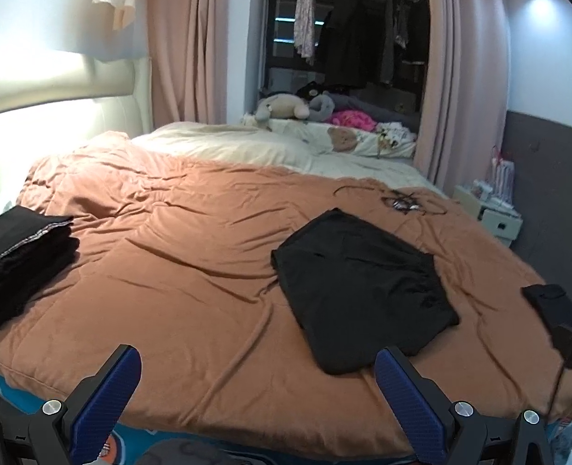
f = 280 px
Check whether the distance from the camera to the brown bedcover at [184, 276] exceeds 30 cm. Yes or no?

yes

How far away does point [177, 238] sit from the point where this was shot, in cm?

Maybe 58.1 cm.

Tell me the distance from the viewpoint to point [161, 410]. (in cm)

Depth: 23.1 cm.

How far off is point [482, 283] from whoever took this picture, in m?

Around 0.554 m.

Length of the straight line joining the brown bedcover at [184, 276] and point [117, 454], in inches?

roughly 12.8 in

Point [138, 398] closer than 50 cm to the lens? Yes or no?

yes

